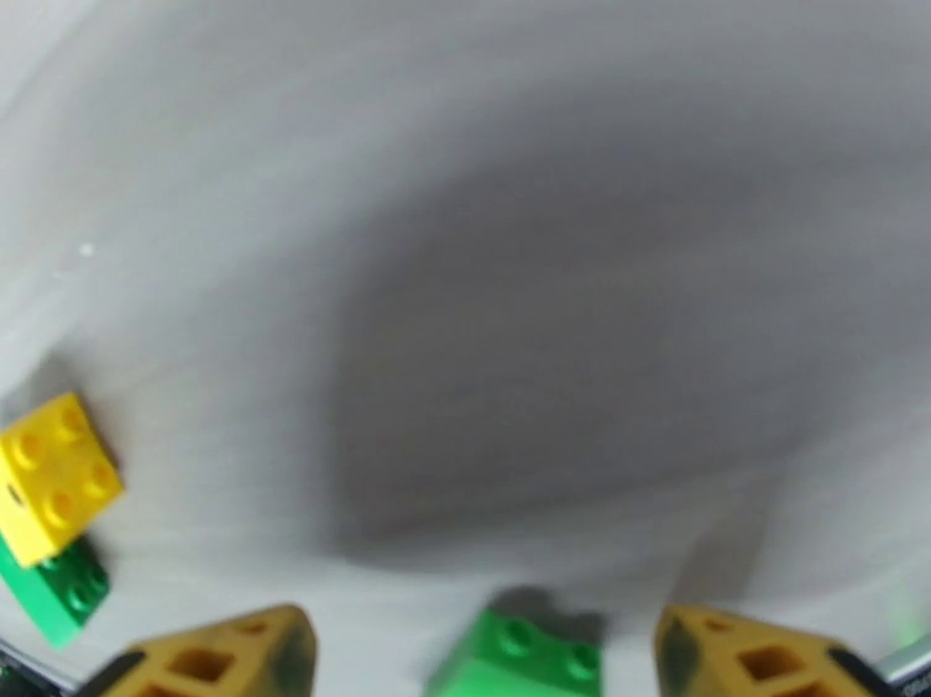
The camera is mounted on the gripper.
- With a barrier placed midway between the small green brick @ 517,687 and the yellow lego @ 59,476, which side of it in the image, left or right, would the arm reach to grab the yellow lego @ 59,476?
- Left.
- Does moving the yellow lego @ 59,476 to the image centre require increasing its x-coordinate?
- Yes.
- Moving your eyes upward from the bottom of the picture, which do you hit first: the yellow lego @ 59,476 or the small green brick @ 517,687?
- The small green brick.
